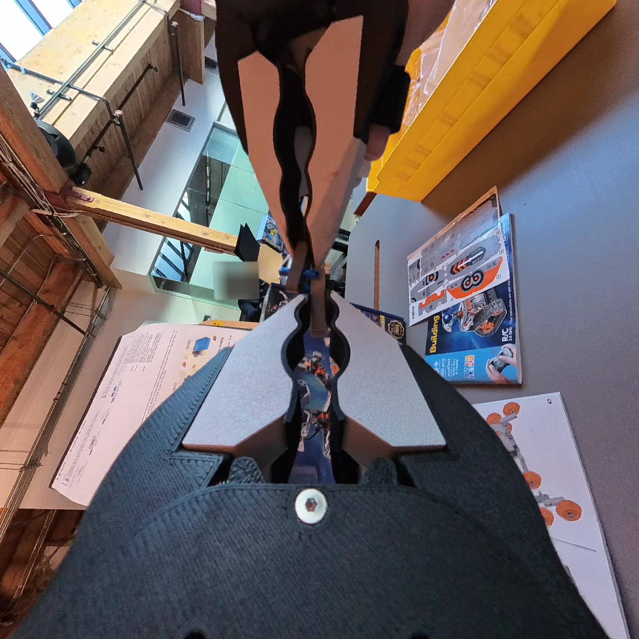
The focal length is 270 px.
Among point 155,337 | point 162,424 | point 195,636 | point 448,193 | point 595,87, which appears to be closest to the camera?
point 195,636

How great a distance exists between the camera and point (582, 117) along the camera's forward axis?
0.247 m

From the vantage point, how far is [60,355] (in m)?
3.710

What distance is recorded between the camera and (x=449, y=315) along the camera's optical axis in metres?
0.345

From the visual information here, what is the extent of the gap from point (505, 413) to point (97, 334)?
5.086 m

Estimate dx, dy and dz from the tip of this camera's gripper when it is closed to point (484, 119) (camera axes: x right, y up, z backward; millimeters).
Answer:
(207, 236, -183)

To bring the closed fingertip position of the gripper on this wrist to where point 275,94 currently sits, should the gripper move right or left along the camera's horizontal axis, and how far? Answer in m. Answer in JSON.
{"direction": "left", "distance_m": 0.020}

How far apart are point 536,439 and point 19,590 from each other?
23.811 ft

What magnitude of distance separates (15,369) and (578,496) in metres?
4.687

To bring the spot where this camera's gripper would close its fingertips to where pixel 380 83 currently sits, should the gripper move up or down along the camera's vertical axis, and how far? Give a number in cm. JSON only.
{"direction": "up", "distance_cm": 8.1}

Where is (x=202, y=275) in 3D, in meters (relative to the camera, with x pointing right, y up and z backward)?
(-1.881, 0.716, -4.323)

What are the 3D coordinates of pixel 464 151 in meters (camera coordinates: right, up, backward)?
(0.206, 0.237, -0.380)

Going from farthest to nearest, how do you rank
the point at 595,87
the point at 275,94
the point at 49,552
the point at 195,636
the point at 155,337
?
the point at 49,552 > the point at 155,337 > the point at 595,87 > the point at 275,94 > the point at 195,636

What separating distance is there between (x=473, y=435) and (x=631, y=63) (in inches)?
14.09

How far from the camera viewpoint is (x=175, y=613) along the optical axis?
39 millimetres

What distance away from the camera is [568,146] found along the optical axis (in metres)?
0.253

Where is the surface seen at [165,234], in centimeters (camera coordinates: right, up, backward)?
(-174.0, 96.4, -303.8)

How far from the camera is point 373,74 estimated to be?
0.351ft

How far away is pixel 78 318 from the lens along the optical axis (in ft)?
12.923

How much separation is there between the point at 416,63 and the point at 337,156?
1.574 ft

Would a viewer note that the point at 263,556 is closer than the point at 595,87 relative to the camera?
Yes

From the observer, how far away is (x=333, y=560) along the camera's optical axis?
1.72 inches

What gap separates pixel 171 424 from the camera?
0.069 metres

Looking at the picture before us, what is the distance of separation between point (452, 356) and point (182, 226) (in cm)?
334.4

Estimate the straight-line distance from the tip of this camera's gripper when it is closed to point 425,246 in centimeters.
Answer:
34.5

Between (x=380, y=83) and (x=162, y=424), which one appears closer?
(x=162, y=424)

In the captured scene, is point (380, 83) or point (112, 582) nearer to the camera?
point (112, 582)
